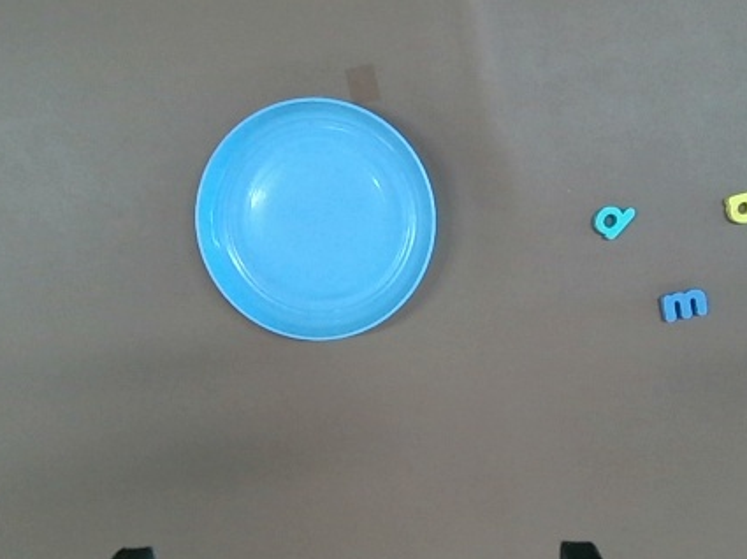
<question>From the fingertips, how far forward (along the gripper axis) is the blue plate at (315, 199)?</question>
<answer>Around 42.2 centimeters to go.</answer>
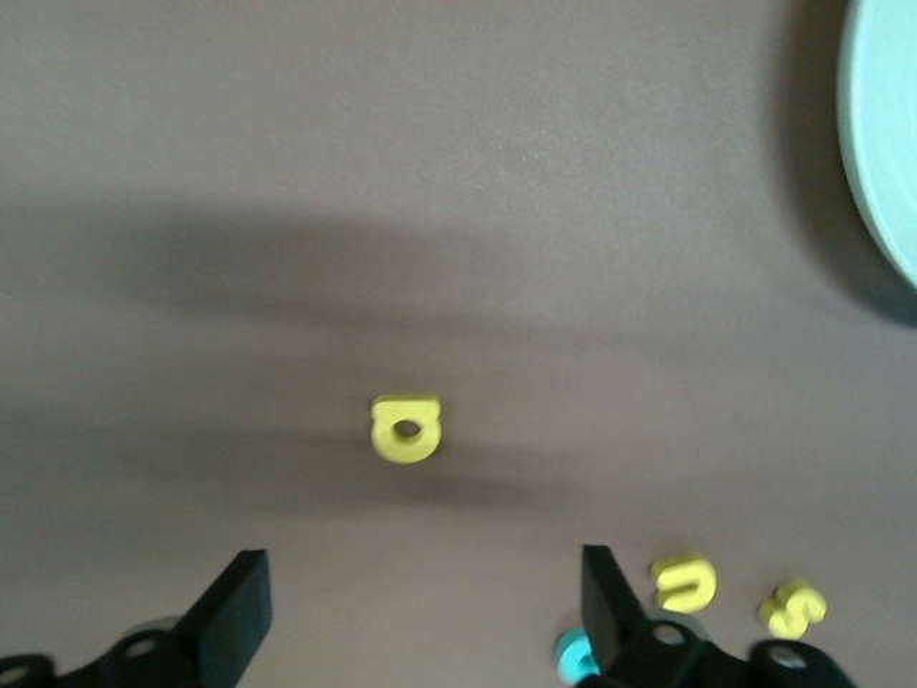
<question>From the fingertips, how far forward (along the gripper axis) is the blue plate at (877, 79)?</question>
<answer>Around 2.4 centimeters to go.</answer>
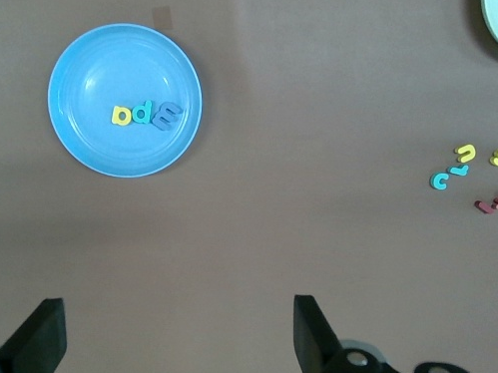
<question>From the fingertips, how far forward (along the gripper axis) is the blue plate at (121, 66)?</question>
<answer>Around 36.1 centimeters to go.</answer>
